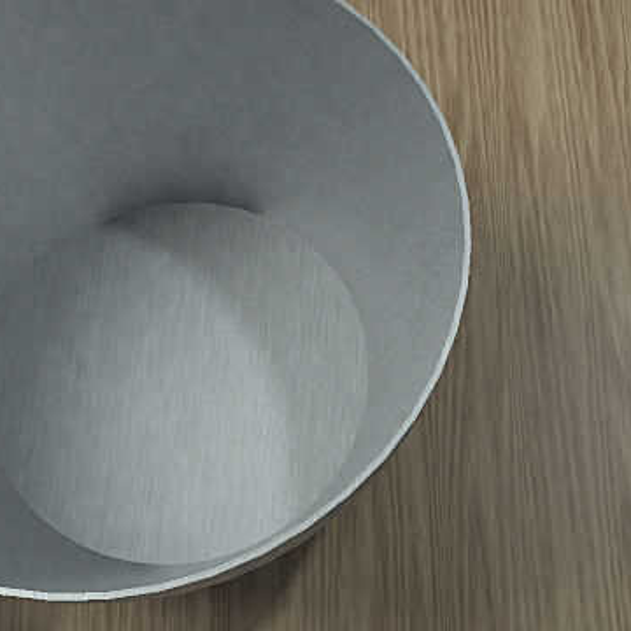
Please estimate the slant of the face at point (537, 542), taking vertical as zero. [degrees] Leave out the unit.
90
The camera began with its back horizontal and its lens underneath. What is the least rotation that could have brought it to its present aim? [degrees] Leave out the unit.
22
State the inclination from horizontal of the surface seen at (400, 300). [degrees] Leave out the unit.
75
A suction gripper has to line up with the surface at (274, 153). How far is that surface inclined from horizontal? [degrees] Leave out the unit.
74
